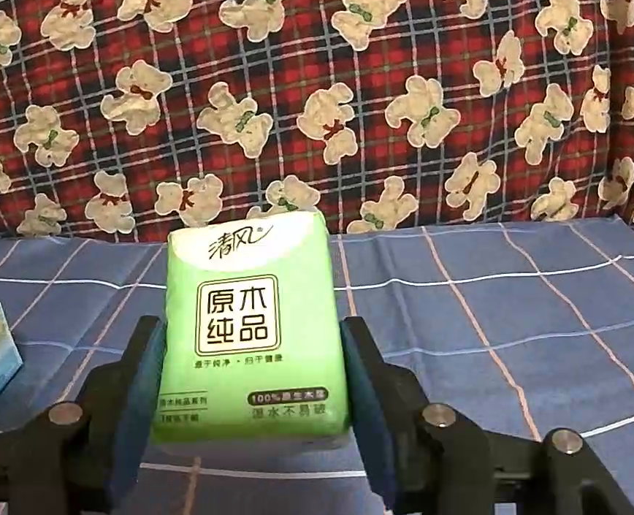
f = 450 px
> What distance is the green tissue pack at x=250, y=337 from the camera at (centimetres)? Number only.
10.9
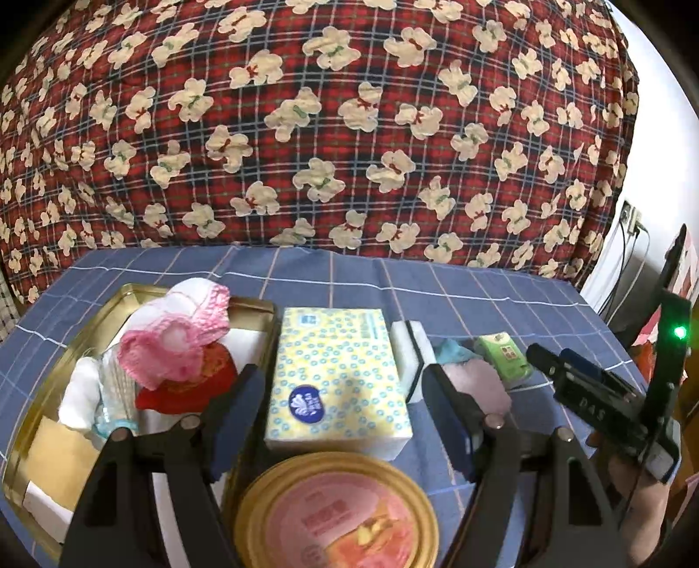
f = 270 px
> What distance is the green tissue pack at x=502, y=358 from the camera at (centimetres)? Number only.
24.7
